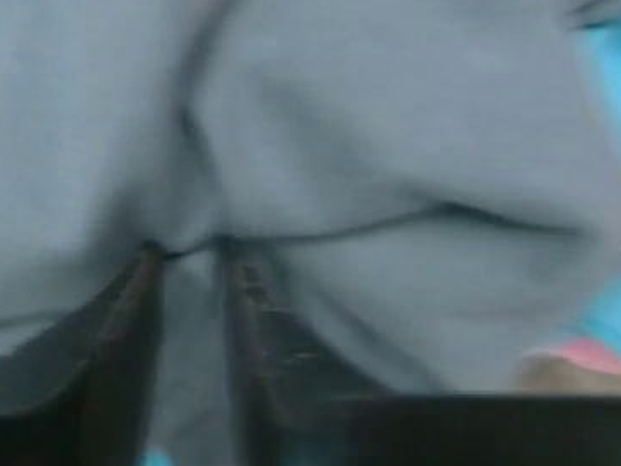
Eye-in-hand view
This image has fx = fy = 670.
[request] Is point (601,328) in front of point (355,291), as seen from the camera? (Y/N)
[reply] N
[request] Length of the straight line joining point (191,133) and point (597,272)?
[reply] 8.2 cm
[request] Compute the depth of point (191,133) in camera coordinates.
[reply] 12.5 cm
